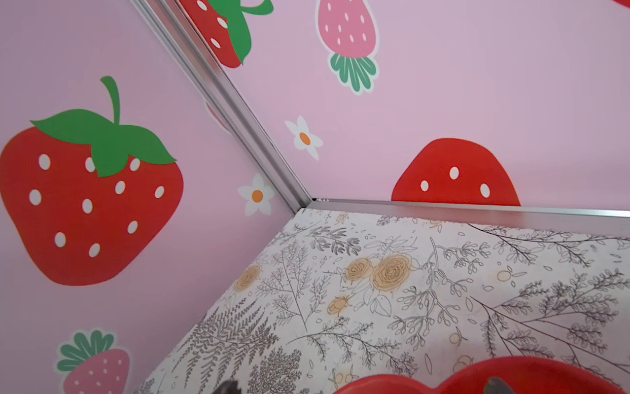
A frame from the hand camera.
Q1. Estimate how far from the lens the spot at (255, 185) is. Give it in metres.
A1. 0.542

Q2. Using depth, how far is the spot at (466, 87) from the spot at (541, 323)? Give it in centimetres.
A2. 16.8

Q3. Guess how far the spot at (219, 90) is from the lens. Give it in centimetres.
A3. 48.5

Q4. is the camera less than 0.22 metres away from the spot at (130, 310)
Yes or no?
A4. No

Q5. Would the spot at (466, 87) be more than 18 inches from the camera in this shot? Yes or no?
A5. No

